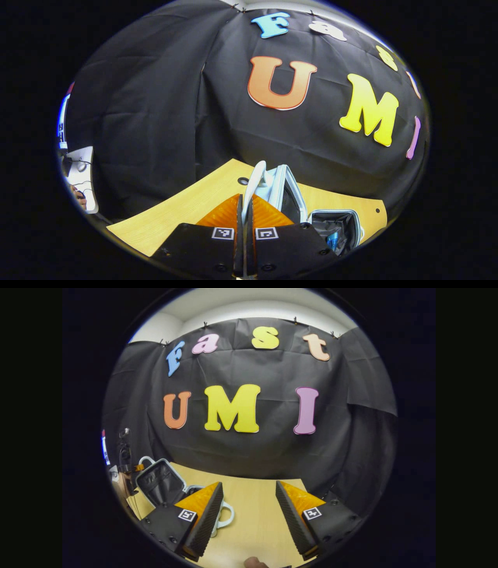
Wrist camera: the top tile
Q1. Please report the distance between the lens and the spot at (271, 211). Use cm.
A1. 9.4

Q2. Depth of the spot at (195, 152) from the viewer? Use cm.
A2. 67.9

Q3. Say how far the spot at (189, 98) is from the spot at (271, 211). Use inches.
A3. 25.2

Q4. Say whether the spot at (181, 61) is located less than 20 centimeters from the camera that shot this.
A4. Nope.

